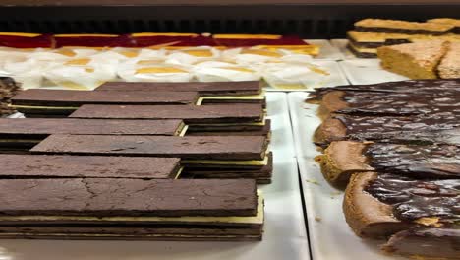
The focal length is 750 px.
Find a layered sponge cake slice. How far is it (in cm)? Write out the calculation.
Position in the image: (414, 58)
Opposite edges: (381, 60), (446, 52)
Span in the image = sqrt((446 - 381)^2 + (60 - 52)^2) = 65 px
Actual span ≈ 5.2 cm
Distance from the camera = focal length * actual span / span in the image = 750 * 5.2 / 65 = 60.0 cm
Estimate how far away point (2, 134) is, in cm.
46.4
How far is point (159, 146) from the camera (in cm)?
44.2
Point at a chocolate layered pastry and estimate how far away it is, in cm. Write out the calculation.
Position in the image: (172, 147)
Opposite edges: (34, 147), (270, 157)
Span in the image = sqrt((270 - 34)^2 + (157 - 147)^2) = 236 px
Actual span ≈ 13.9 cm
Distance from the camera = focal length * actual span / span in the image = 750 * 13.9 / 236 = 44.2 cm
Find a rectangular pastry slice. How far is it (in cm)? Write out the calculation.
Position in the image: (186, 114)
Opposite edges: (74, 112), (264, 120)
Span in the image = sqrt((264 - 74)^2 + (120 - 112)^2) = 190 px
Actual span ≈ 12.3 cm
Distance from the camera = focal length * actual span / span in the image = 750 * 12.3 / 190 = 48.6 cm
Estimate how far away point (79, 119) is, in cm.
47.6
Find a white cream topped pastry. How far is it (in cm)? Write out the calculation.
Position in the image: (82, 73)
Opposite edges: (44, 76), (115, 71)
Span in the image = sqrt((115 - 44)^2 + (76 - 71)^2) = 71 px
Actual span ≈ 5.5 cm
Distance from the camera = focal length * actual span / span in the image = 750 * 5.5 / 71 = 58.1 cm
